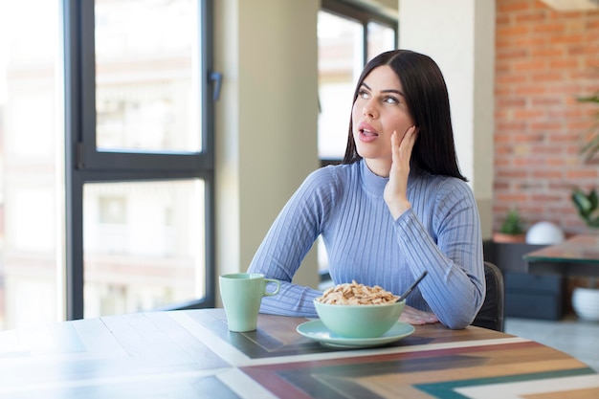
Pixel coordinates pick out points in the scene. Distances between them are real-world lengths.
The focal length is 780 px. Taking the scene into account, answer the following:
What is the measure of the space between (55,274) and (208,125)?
37.7 inches

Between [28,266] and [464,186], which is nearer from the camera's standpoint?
[464,186]

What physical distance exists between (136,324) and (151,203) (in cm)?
175

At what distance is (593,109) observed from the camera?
500 cm

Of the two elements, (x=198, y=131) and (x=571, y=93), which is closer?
(x=198, y=131)

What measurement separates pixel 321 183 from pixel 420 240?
38 cm

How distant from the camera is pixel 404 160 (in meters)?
1.61

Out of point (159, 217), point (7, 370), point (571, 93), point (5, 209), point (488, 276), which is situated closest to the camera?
point (7, 370)

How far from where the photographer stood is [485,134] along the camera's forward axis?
3.81 meters

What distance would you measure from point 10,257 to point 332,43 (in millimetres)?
2430

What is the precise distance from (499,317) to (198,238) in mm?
1943

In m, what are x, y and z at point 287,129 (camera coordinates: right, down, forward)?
(-0.06, -0.33, 3.68)

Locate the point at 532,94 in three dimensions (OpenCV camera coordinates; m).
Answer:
(1.56, -0.70, 5.19)

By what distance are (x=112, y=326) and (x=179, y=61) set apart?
2.04 metres

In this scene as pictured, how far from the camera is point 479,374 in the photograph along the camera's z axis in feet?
3.61

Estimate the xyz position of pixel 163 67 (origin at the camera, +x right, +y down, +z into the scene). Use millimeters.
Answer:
(-566, -548, 3223)

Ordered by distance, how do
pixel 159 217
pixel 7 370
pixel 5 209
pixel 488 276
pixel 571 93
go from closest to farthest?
pixel 7 370, pixel 488 276, pixel 5 209, pixel 159 217, pixel 571 93

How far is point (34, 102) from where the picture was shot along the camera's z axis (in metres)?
2.66

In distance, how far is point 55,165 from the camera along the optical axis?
273 centimetres

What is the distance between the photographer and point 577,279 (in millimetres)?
5184

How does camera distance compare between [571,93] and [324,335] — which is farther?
[571,93]

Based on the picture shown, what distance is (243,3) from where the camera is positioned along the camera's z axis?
3.34 meters

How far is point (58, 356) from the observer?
3.96ft
